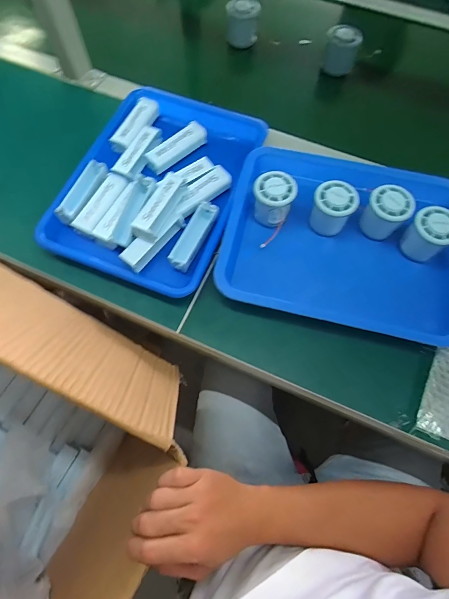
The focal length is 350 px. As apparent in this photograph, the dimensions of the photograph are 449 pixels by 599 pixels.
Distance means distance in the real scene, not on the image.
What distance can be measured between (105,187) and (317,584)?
0.535 meters

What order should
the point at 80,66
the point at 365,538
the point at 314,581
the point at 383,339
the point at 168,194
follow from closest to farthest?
the point at 314,581
the point at 365,538
the point at 383,339
the point at 168,194
the point at 80,66

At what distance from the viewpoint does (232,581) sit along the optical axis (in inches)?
13.78

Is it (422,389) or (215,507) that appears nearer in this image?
(215,507)

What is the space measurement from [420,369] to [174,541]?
337 millimetres

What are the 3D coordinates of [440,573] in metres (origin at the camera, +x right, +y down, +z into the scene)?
(0.212, 0.270, 0.344)

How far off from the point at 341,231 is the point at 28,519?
671mm

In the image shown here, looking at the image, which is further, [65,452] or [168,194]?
[65,452]

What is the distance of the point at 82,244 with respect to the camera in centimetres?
50.5

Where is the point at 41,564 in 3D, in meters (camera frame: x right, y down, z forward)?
(-0.291, 0.420, 0.554)

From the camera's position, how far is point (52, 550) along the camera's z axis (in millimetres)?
570

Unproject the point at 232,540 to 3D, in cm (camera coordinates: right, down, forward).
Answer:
(0.8, 22.6, 32.7)

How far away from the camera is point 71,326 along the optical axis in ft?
1.362

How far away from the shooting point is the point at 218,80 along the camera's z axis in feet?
3.512

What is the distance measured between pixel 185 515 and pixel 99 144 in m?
0.537

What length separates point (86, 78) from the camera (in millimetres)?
635

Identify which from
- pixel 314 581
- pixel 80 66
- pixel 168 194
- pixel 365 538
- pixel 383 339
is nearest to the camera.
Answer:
pixel 314 581

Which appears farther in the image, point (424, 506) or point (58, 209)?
point (58, 209)

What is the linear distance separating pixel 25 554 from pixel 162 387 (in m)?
0.393

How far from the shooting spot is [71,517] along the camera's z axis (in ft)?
1.954

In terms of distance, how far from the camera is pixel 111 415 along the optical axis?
1.081 feet

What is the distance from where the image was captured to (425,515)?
1.209 feet

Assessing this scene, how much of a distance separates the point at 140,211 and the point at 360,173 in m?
0.337
